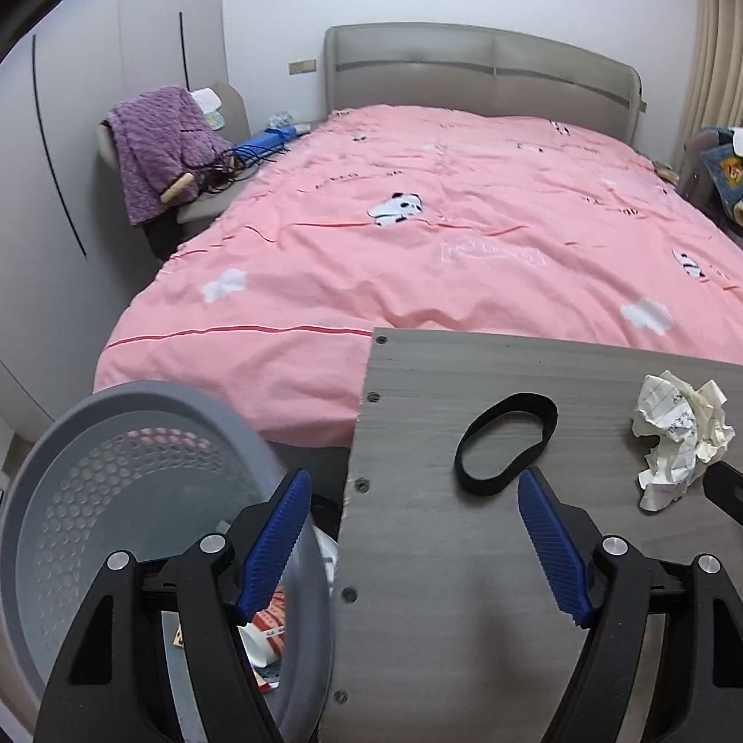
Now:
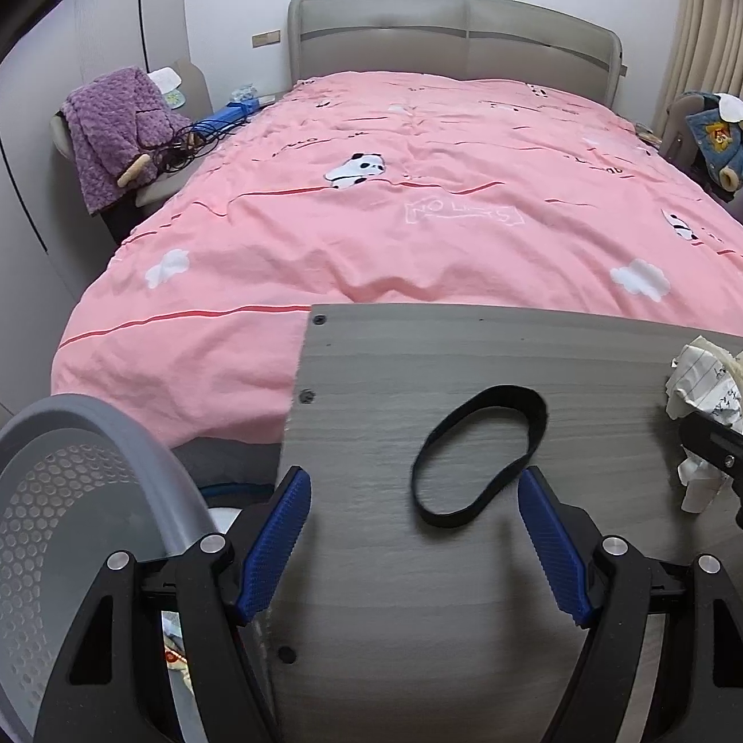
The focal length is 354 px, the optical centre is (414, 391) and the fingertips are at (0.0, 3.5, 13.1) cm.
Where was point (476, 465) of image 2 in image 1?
[502, 453]
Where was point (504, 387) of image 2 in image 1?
[525, 394]
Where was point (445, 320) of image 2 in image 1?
[479, 345]
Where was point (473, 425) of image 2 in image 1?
[500, 424]
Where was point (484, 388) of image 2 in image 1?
[510, 395]
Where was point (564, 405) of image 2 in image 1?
[572, 415]
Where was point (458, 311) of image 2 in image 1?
[489, 338]
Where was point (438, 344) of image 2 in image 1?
[475, 364]
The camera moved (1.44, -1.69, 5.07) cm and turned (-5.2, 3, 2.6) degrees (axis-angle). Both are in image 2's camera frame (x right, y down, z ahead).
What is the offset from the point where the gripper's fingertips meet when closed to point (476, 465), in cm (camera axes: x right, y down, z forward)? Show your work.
In image 1: (502, 453)
Lens distortion: small
Without the rotation = (502, 453) rotated by (5.2, -3, -2.6) degrees = (484, 416)
Shift in y = 416 - 465 = -49 px
Pixels from centre = 416 - 391 = 25 px
Depth = (focal length * move down - pixels from centre * move ahead) / shift = (354 * (-1.69) - 25 * 5.07) / (-49) = (-598.26 - 126.75) / (-49) = -725.01 / (-49) = 14.8 cm
Right of the camera: about 2.7 cm
Down from the camera: about 3.2 cm
From the fingertips = (right, down, depth) - fingertips = (2.7, 3.2, 14.8) - (0.0, 3.5, 13.1) = (2.7, -0.3, 1.7) cm
Would the fingertips close on that exact spot? no
